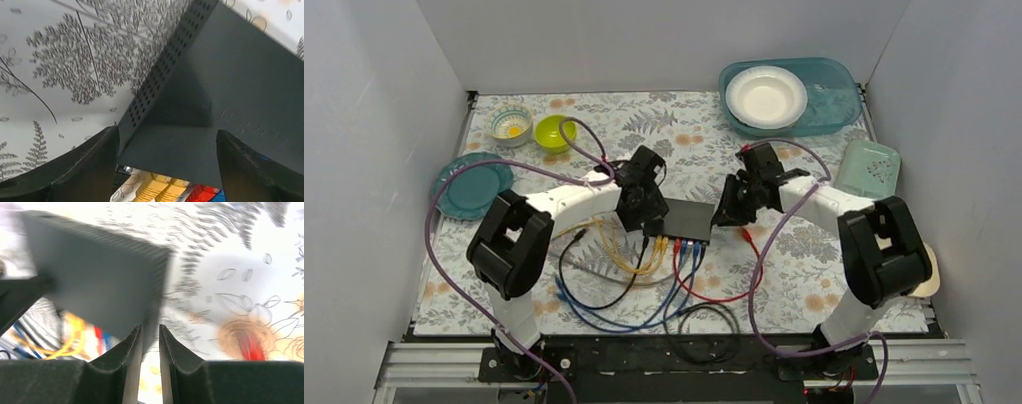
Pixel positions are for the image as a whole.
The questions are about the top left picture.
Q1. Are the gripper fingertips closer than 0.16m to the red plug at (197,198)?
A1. yep

